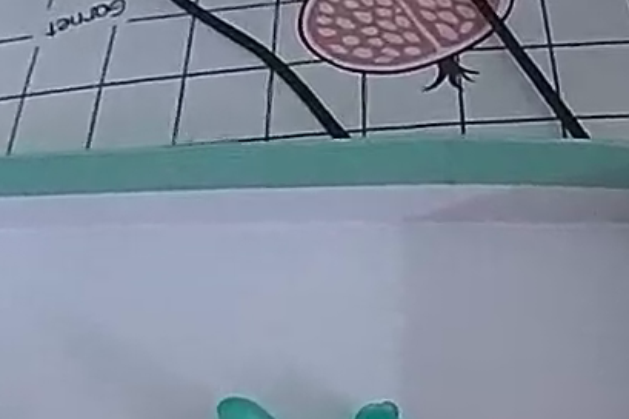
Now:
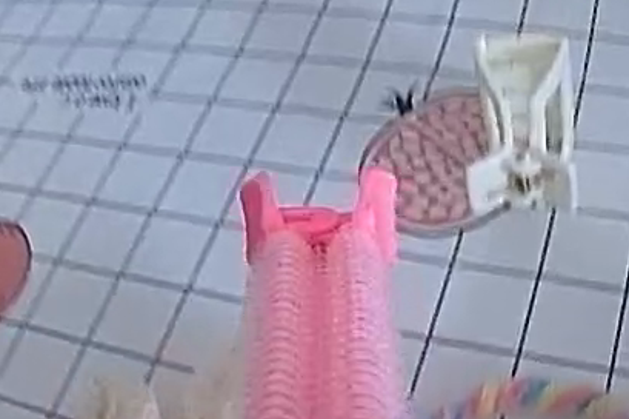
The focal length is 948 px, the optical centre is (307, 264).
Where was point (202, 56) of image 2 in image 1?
out of view
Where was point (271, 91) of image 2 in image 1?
out of view
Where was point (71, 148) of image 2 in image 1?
out of view
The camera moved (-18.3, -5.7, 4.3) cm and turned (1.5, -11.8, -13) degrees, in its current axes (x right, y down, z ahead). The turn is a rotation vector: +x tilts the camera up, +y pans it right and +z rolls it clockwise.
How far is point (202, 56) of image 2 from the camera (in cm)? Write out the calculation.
Match in image 1: out of view, so can't triangulate
Depth ≈ 40.4 cm
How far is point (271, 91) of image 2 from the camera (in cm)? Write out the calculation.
Match in image 1: out of view, so can't triangulate
Depth ≈ 38.1 cm
